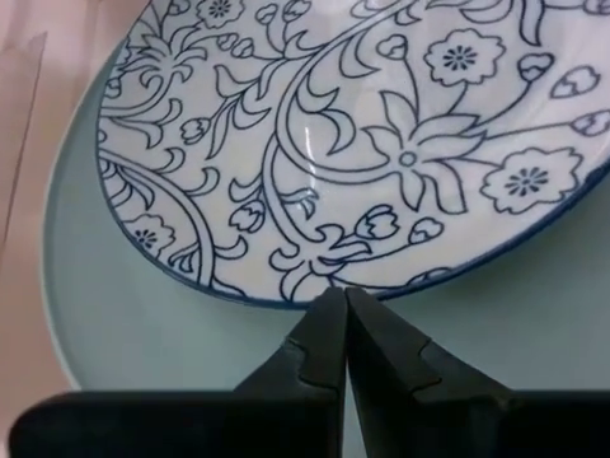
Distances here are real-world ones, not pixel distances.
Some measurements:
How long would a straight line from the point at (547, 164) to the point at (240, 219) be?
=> ~3.9 inches
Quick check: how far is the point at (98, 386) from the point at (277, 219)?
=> ~3.7 inches
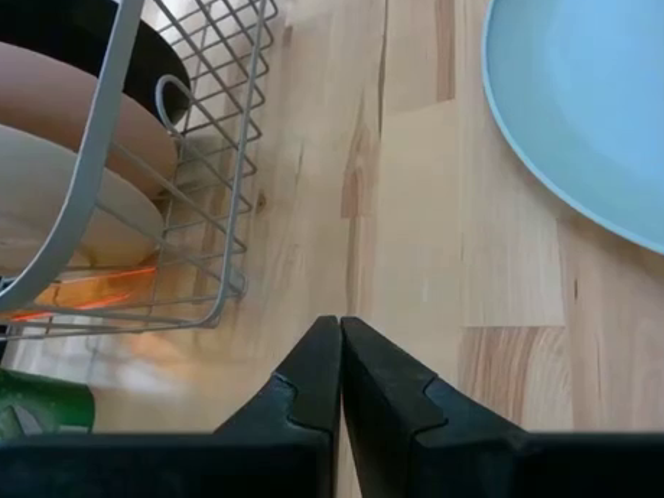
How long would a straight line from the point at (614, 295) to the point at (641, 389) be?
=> ~1.4 inches
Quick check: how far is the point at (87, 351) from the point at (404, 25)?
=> ~12.6 inches
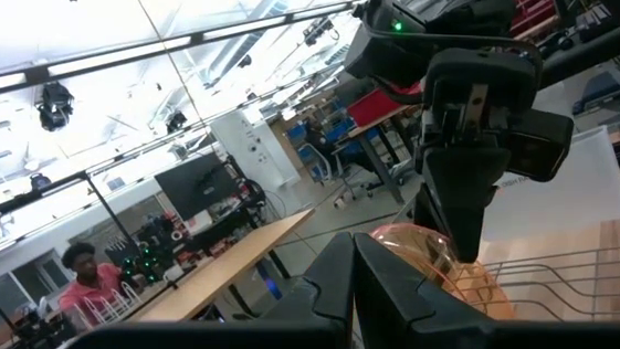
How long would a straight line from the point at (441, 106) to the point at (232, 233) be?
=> ~113.4 inches
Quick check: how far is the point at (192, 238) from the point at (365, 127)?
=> ~68.0 inches
